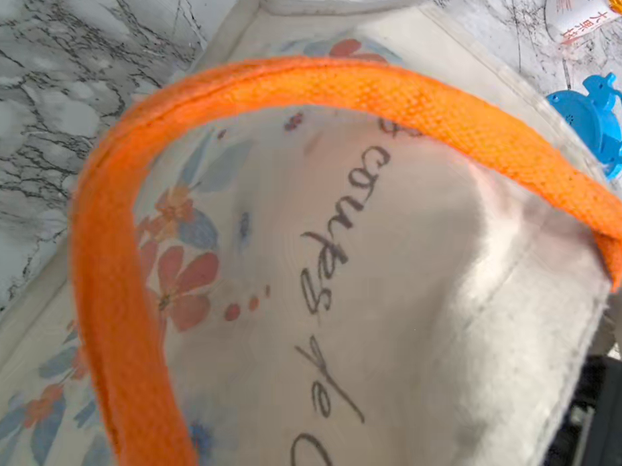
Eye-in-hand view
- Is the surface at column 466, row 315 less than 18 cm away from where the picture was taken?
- Yes
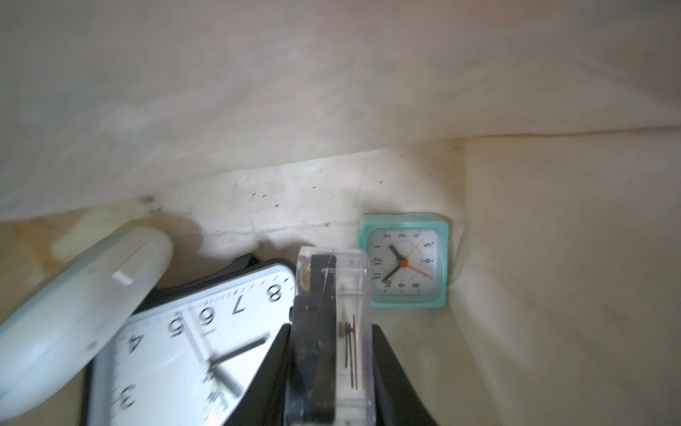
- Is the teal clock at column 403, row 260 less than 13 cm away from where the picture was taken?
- No
